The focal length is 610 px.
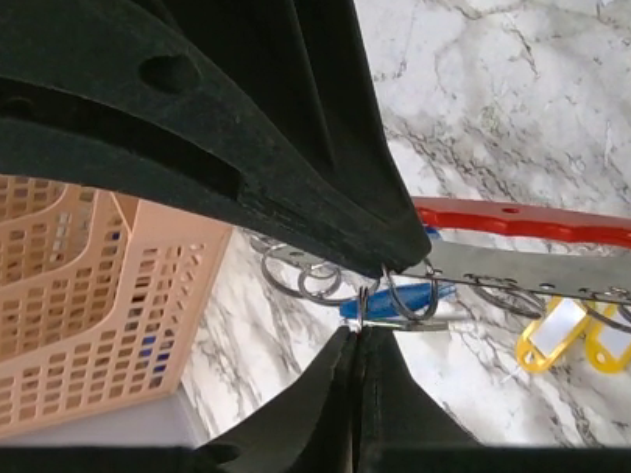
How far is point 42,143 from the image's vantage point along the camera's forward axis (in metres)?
0.10

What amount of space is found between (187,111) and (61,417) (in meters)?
0.62

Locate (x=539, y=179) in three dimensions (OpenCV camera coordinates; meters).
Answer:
(0.109, -0.028, 0.288)

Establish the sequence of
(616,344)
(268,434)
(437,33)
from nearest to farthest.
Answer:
(268,434) < (616,344) < (437,33)

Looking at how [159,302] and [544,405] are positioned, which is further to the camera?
[159,302]

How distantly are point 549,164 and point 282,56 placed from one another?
19.5 cm

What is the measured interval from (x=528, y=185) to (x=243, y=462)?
258mm

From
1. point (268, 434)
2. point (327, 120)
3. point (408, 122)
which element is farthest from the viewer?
point (408, 122)

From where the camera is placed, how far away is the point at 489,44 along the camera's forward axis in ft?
1.01

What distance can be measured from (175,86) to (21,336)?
2.076 feet

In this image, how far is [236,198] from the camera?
0.412ft

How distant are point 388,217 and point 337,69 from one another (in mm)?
37

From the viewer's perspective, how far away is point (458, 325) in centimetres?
34.1

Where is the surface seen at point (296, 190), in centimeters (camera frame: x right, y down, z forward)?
(-0.3, -0.9, 12.3)

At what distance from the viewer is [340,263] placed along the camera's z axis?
14.6cm

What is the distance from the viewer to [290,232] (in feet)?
0.44

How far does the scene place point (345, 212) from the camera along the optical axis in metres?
0.13

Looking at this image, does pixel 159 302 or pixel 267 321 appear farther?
pixel 159 302

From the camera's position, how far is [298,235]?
13.4 centimetres

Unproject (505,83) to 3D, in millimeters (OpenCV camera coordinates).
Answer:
(96, -77, 301)

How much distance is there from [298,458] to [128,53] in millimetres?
60

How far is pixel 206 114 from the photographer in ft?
0.34
